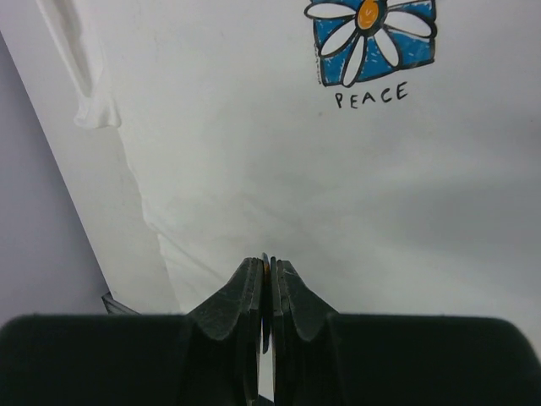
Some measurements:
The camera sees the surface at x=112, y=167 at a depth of 485 mm.
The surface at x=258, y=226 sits 325 mm from the camera.
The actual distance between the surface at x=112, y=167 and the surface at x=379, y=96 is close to 408 mm.
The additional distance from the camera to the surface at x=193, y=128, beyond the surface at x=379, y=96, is 126 mm.
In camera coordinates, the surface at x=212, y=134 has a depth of 317 mm.
